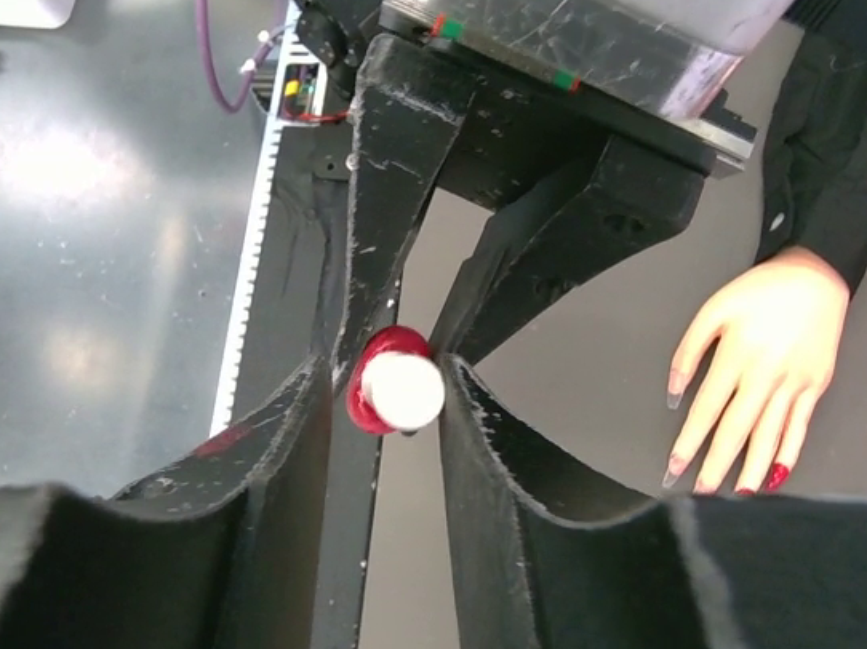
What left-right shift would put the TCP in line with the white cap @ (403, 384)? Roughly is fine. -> Roughly 4 mm to the right for the white cap @ (403, 384).
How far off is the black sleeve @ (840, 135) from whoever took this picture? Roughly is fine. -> 424 mm from the camera.
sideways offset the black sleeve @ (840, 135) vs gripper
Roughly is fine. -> About 305 mm to the right.
